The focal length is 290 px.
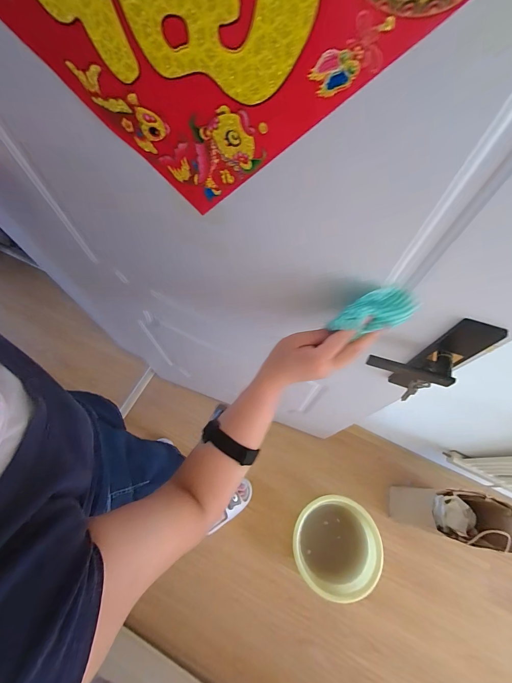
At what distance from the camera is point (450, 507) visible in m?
1.019

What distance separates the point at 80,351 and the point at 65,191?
4.469ft

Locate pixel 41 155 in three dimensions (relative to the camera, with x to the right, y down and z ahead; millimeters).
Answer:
(-295, -255, 397)

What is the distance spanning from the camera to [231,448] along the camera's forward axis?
39.1 cm

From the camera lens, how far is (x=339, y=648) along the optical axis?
1051 mm

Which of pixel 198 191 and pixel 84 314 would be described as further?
pixel 84 314

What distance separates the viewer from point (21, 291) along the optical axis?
5.401ft

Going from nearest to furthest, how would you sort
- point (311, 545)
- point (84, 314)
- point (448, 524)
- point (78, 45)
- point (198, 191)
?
point (78, 45)
point (198, 191)
point (448, 524)
point (311, 545)
point (84, 314)

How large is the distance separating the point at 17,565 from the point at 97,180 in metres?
0.445

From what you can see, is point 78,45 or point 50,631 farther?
point 78,45

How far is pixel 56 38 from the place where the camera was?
0.787ft

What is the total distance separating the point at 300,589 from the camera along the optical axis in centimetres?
110.9

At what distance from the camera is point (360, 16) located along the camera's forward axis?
0.170 metres

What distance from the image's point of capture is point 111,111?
0.917ft

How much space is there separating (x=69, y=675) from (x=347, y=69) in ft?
1.352

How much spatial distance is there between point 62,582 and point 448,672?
5.026 feet

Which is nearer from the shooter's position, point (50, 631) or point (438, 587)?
point (50, 631)

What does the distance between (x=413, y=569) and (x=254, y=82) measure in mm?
1552

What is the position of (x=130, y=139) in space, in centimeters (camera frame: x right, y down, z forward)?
(-13.0, -20.9, 29.8)

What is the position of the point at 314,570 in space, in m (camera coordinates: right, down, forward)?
(0.225, 0.873, 1.101)

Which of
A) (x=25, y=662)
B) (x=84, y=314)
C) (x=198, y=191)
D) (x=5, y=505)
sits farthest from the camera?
(x=84, y=314)

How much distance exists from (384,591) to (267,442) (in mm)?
702

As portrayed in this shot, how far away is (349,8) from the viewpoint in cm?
16.9
